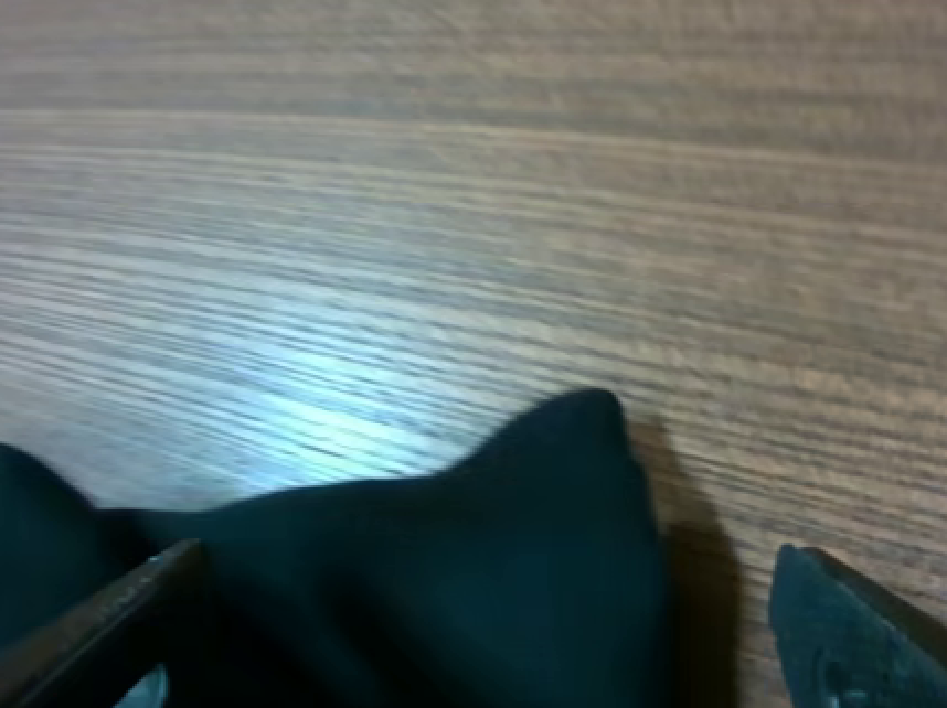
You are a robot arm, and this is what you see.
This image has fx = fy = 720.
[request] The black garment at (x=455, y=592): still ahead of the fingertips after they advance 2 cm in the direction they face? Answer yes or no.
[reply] no
